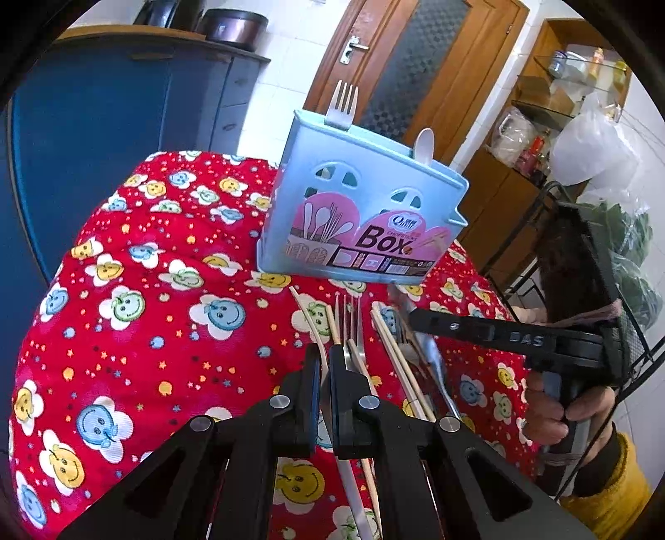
Input: Give me the depth of the red smiley-print tablecloth at (145, 291).
Options: 15.7cm | 8.8cm
Output: 15.7cm
Input: Depth to the light blue utensil box at (361, 200), please.
Options: 33.6cm | 18.3cm
Output: 18.3cm
Input: Depth to the metal fork at (343, 104), please.
Options: 67.0cm | 9.4cm | 18.1cm | 34.9cm
Output: 18.1cm
Input: What's the depth to the white spoon at (424, 143)?
Options: 20.7cm | 4.7cm | 9.9cm
Output: 20.7cm
Input: What's the depth to the loose fork at (361, 351)?
Options: 19.9cm | 40.8cm | 83.4cm | 170.7cm
Output: 19.9cm
Input: Could you estimate how far the point at (188, 232) is from the camera?
Options: 37.6cm | 22.7cm
Output: 22.7cm
